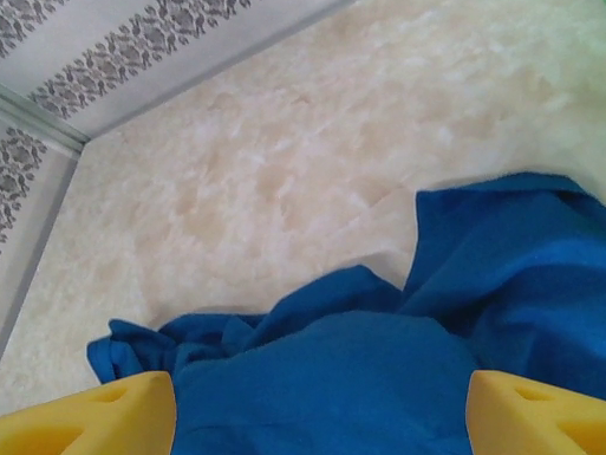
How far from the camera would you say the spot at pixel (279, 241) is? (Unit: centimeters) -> 41.9
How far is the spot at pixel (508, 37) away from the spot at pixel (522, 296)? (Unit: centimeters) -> 21.7
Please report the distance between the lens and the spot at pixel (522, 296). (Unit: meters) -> 0.250
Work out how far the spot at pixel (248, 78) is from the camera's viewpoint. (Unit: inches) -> 22.6
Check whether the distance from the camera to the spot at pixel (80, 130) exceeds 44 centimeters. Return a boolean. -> true
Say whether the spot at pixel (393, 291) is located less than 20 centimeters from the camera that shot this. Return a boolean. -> false
